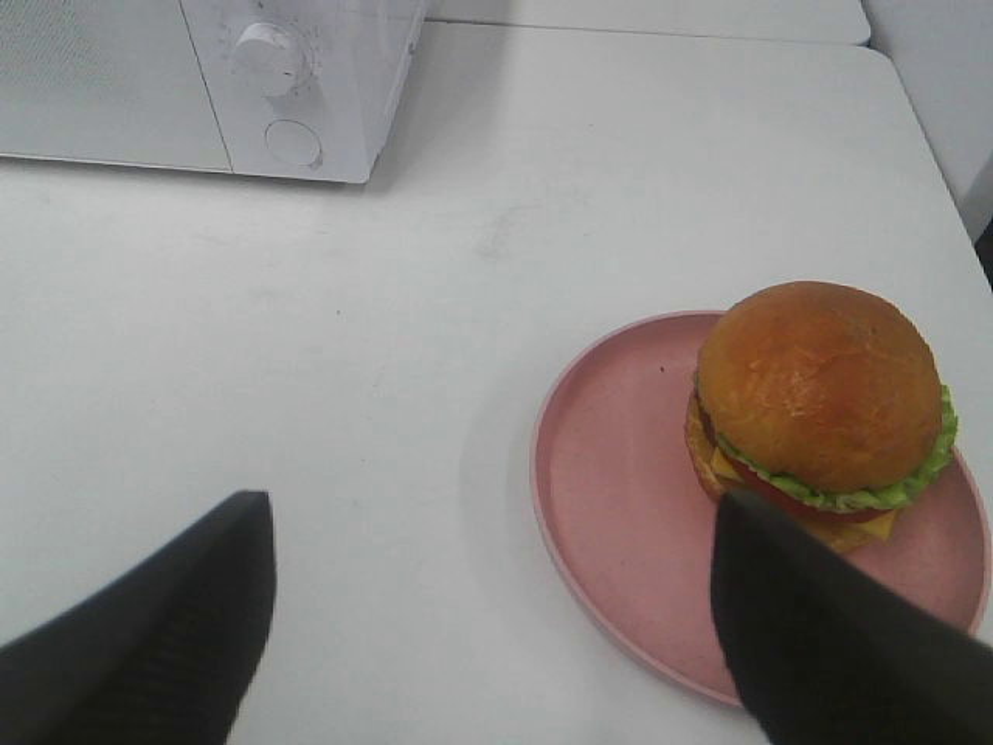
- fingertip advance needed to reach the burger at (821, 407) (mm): 172
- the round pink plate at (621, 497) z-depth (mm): 376
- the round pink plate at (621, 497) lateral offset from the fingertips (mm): 65 to the right
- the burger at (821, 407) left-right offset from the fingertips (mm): 130 to the right
